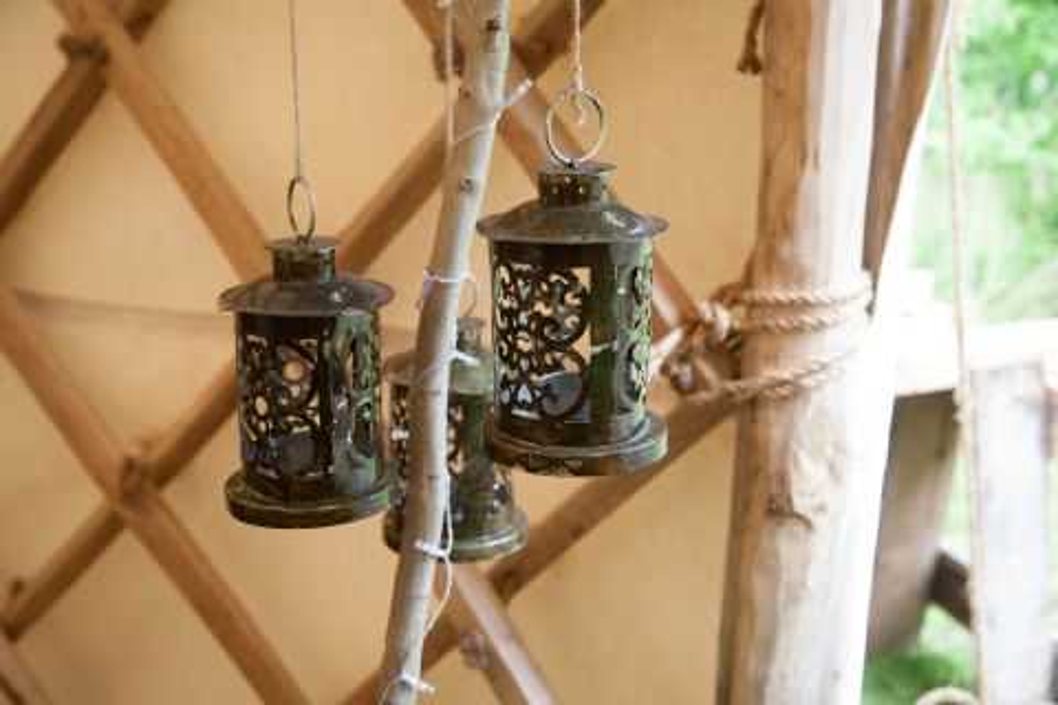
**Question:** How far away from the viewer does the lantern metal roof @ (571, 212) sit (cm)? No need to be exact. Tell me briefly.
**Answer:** Looking through the camera, the lantern metal roof @ (571, 212) is about 97 centimeters away.

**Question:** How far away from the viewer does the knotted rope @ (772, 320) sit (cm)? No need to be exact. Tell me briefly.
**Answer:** Looking through the camera, the knotted rope @ (772, 320) is about 117 centimeters away.

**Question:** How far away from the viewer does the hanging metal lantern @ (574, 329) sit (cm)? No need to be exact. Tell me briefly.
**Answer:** Looking through the camera, the hanging metal lantern @ (574, 329) is about 99 centimeters away.

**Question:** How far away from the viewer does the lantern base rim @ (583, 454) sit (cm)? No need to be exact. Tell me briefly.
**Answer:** Looking through the camera, the lantern base rim @ (583, 454) is about 98 centimeters away.

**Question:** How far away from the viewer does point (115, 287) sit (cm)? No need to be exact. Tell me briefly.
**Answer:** Looking through the camera, point (115, 287) is about 160 centimeters away.

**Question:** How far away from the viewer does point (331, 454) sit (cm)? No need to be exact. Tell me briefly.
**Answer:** Looking through the camera, point (331, 454) is about 100 centimeters away.

